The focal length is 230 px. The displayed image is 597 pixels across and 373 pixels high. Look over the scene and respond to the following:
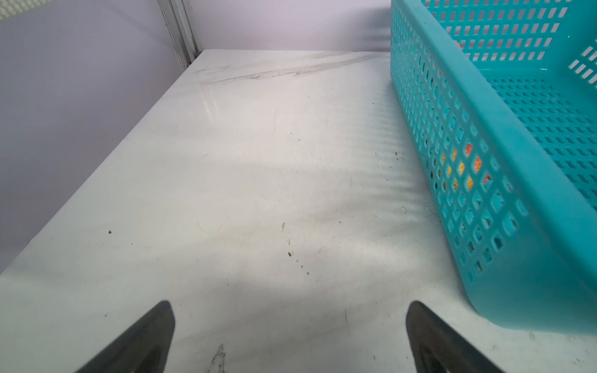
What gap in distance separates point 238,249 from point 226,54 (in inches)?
14.02

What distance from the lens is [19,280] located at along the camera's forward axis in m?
0.166

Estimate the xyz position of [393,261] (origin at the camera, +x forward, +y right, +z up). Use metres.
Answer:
(0.159, 0.064, -0.048)

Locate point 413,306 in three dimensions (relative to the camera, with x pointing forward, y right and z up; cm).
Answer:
(9.3, 4.5, -4.4)

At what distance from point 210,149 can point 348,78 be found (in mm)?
206

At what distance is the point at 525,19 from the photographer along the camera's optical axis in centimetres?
26.9

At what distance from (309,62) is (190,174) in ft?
0.812

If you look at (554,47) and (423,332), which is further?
(554,47)

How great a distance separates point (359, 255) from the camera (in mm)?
164

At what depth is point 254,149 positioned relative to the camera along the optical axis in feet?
0.790

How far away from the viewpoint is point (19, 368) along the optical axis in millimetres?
134

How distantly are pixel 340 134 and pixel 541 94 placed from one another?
0.235m

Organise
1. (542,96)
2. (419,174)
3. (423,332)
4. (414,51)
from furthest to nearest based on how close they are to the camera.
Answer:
(542,96), (419,174), (414,51), (423,332)

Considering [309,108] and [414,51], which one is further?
[309,108]

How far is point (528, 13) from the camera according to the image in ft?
0.870

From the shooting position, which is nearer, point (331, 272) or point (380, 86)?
point (331, 272)

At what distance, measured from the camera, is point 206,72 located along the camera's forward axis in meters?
0.363

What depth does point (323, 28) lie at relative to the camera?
0.373 meters

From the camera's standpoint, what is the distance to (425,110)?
0.559ft

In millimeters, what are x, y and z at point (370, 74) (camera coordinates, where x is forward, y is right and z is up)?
(320, 98, 145)

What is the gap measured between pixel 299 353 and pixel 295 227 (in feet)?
0.251

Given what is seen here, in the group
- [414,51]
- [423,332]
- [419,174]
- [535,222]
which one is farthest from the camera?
[419,174]

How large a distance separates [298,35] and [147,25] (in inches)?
9.04
